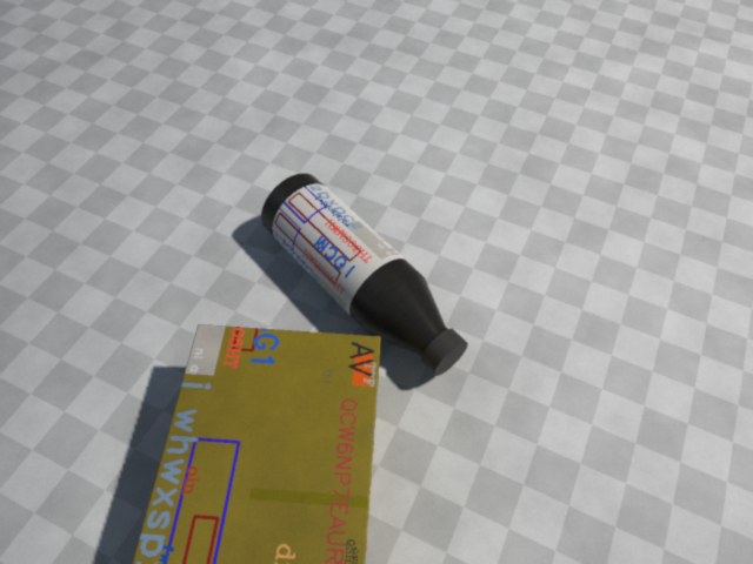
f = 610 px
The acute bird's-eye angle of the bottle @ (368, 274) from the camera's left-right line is 49°.
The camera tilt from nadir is 35°.
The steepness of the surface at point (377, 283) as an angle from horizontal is 22°.
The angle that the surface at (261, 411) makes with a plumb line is 90°.
